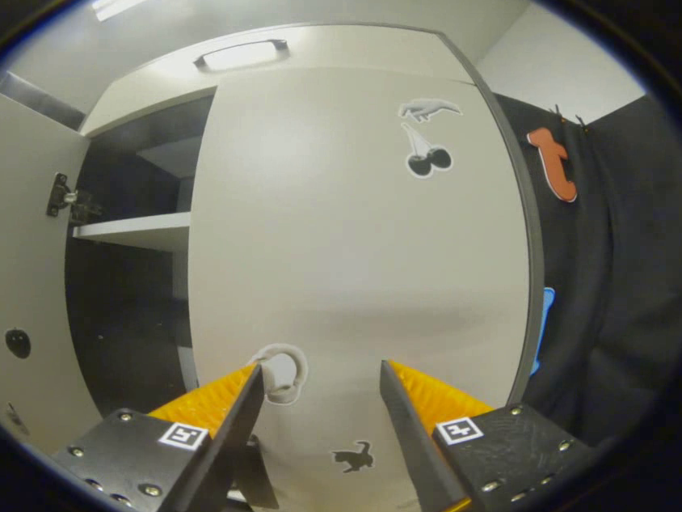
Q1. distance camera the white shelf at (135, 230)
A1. 21.6 centimetres

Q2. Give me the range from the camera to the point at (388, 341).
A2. 15.8 centimetres

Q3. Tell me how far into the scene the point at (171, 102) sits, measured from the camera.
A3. 18.9 centimetres

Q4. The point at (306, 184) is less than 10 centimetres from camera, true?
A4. no

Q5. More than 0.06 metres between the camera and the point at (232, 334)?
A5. yes

